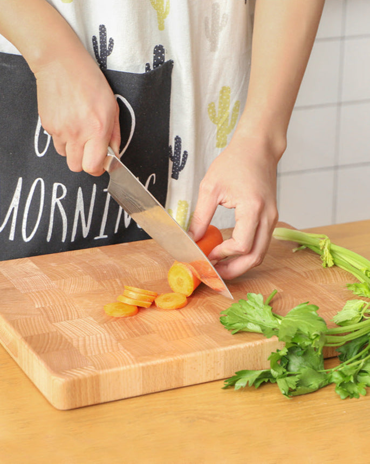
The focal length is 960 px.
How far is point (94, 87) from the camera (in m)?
1.035
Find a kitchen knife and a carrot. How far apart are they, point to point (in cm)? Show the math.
Kitchen knife: pixel (158, 221), depth ~ 101.0 cm
Carrot: pixel (196, 268), depth ~ 100.2 cm
Difference in the image plane ~ 6.3 cm
Depth difference = 101.0 - 100.2 = 0.8 cm
Total distance = sqrt(difference in the image plane**2 + depth difference**2) = sqrt(6.3**2 + 0.8**2) = 6.4 cm
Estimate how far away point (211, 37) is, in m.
1.154
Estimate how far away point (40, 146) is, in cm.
110.8
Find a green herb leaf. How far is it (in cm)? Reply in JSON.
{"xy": [251, 316], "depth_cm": 90.6}
